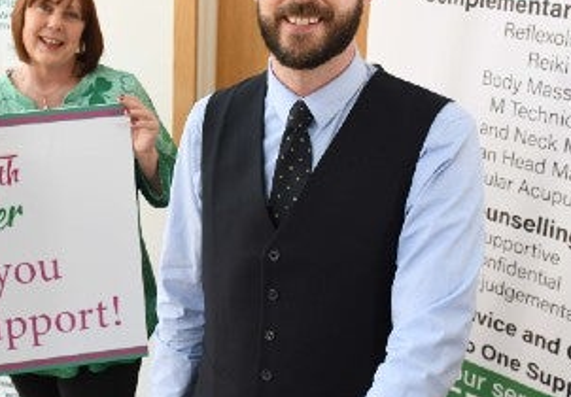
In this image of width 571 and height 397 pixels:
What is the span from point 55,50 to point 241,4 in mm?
973

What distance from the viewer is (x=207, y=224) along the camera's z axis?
158cm

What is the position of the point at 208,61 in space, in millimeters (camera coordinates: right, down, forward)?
(-249, -446, 3058)

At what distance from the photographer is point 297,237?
4.74 feet

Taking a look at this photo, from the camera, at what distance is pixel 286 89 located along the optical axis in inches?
61.0

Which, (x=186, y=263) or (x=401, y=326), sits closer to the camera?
(x=401, y=326)

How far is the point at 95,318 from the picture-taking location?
2.02 meters

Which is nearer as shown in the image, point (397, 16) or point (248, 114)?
point (248, 114)

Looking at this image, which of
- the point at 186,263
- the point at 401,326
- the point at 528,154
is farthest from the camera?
the point at 528,154

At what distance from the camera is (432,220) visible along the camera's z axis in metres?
1.40

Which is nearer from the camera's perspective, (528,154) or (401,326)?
(401,326)

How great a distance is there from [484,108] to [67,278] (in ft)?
3.17

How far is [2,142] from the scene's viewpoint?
6.30ft

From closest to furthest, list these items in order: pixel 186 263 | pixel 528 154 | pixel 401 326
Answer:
pixel 401 326 < pixel 186 263 < pixel 528 154

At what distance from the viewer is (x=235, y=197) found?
1.52 metres

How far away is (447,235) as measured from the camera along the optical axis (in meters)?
1.40

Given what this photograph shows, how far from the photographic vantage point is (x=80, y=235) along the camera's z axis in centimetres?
199

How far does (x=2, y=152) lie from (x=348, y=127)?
32.5 inches

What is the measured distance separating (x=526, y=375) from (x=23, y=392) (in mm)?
1251

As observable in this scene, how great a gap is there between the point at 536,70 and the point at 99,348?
1.08 metres

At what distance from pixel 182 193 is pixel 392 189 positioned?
40 cm

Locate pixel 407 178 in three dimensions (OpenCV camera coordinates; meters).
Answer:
(0.17, -0.03, 1.43)

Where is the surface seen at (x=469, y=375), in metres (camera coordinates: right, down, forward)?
(0.40, 0.40, 2.21)
